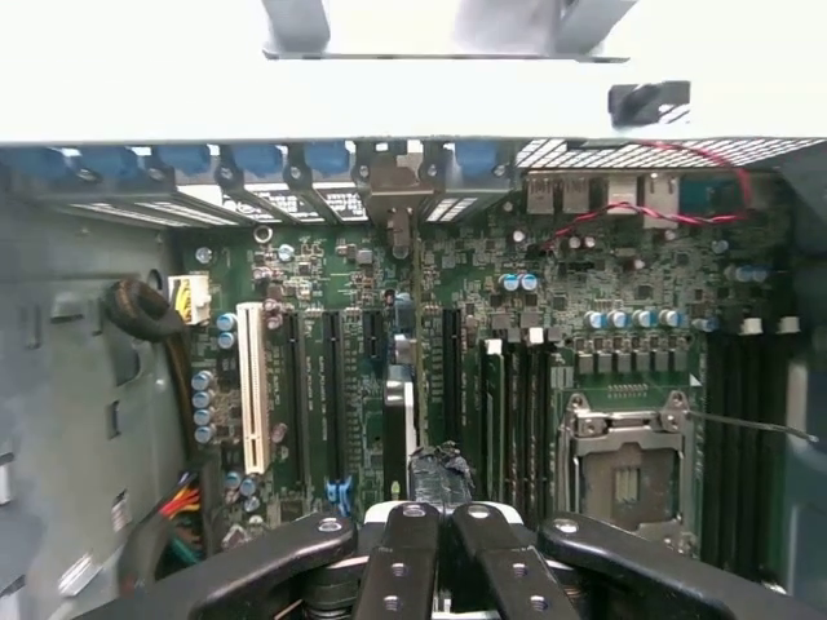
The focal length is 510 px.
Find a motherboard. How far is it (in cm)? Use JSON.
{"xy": [533, 341], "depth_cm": 25.1}
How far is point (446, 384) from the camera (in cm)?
26.7
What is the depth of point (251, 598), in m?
0.08
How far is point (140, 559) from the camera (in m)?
0.20
